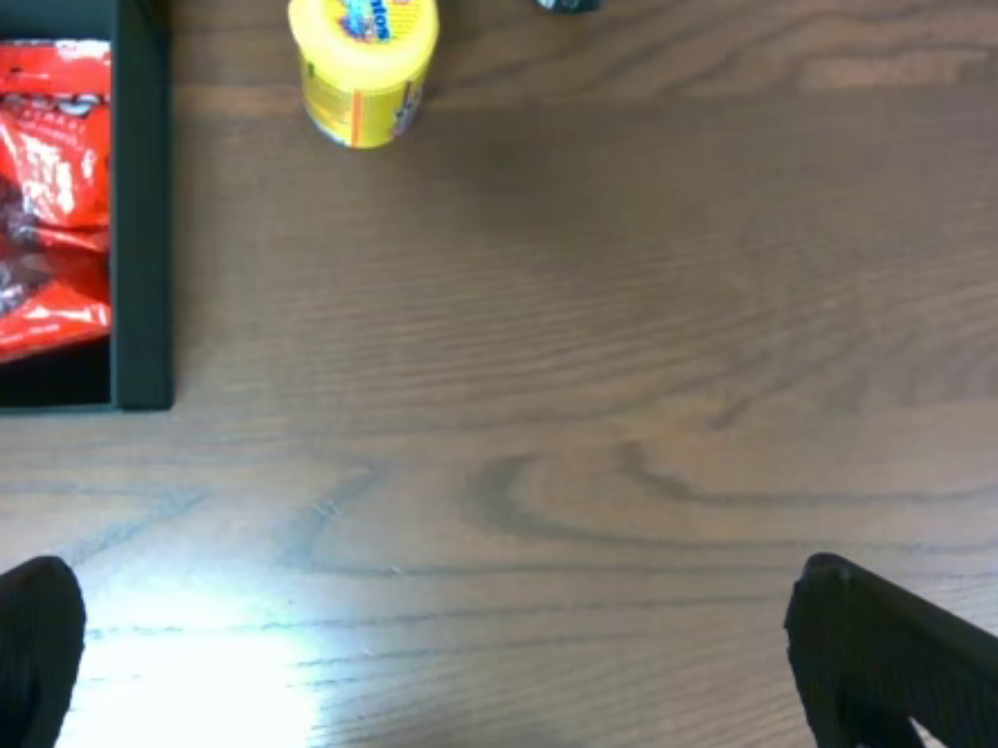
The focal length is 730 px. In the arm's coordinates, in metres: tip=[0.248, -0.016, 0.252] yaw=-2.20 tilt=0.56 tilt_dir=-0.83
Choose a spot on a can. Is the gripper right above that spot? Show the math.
Can: pixel (363, 3)
Going straight down, the gripper lands at: (364, 483)
Error right in the image ≈ -0.006 m
Error up in the image ≈ 0.187 m
Image right, in the arm's axes = (cos(yaw), sin(yaw)) = (cos(-2.20), sin(-2.20)) = (-0.589, -0.808)
Image up, in the arm's axes = (-sin(yaw), cos(yaw)) = (0.808, -0.589)
Move = error right × image right + error up × image up = -0.006 × (-0.589, -0.808) + 0.187 × (0.808, -0.589) = (0.155, -0.105) m
New position = tip + move = (0.248, -0.016) + (0.155, -0.105) = (0.403, -0.121) m
Distance to move = √(0.155² + (-0.105)²) = 0.187 m
Lined up (within 0.02 m)? 0.187 ≥ 0.02, so no
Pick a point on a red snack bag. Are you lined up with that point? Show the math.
Red snack bag: pixel (10, 113)
Going straight down, the gripper lands at: (364, 483)
Error right in the image ≈ -0.152 m
Error up in the image ≈ 0.156 m
Image right, in the arm's axes = (cos(yaw), sin(yaw)) = (cos(-2.20), sin(-2.20)) = (-0.589, -0.808)
Image up, in the arm's axes = (-sin(yaw), cos(yaw)) = (0.808, -0.589)
Move = error right × image right + error up × image up = -0.152 × (-0.589, -0.808) + 0.156 × (0.808, -0.589) = (0.216, 0.031) m
New position = tip + move = (0.248, -0.016) + (0.216, 0.031) = (0.464, 0.015) m
Distance to move = √(0.216² + 0.031²) = 0.218 m
Lined up (within 0.02 m)? 0.218 ≥ 0.02, so no
